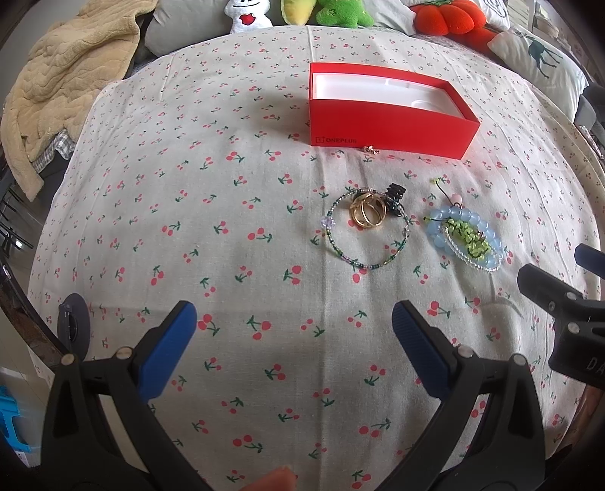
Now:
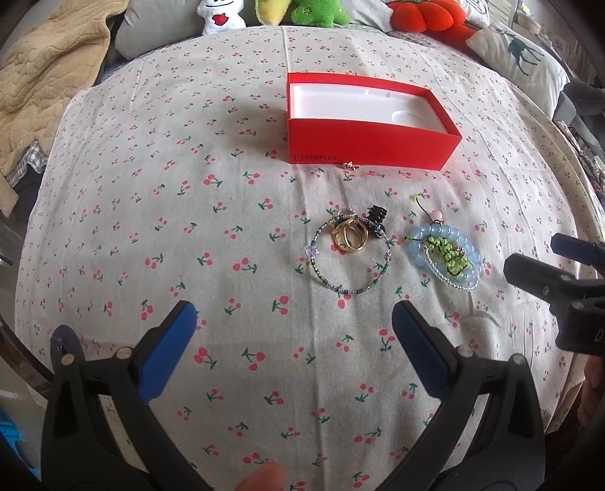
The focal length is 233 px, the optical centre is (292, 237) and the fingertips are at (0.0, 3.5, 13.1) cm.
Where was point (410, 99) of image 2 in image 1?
[430, 91]
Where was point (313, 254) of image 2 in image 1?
[330, 224]
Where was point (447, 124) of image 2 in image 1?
[466, 112]
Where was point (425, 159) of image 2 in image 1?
[445, 146]
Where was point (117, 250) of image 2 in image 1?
[136, 219]
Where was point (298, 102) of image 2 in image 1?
[320, 88]
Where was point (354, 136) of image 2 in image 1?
[373, 118]
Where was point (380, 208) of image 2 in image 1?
[399, 186]
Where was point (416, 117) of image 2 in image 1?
[435, 107]
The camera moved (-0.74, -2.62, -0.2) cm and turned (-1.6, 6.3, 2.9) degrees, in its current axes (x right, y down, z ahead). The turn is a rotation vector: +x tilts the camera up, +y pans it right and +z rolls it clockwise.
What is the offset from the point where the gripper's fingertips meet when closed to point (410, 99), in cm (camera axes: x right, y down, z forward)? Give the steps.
Match in image 1: (430, 91)
Lens distortion: too large to triangulate
Estimated depth ≈ 21.6 cm
Right of the camera ≈ 14.1 cm
Down from the camera ≈ -16.5 cm
From the fingertips = (right, down, depth) - fingertips = (14.1, -16.5, 21.6) - (0.0, 3.5, 13.1) = (14.1, -20.0, 8.5) cm
Is that point where the fingertips would close? no
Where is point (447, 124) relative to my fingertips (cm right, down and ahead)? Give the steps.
Match in image 1: (466, 112)
Lens distortion: too large to triangulate
Estimated depth ≈ 18.9 cm
Right of the camera ≈ 16.9 cm
Down from the camera ≈ -12.4 cm
From the fingertips = (right, down, depth) - fingertips = (16.9, -12.4, 18.9) - (0.0, 3.5, 13.1) = (16.9, -15.9, 5.8) cm
Is that point where the fingertips would close? no
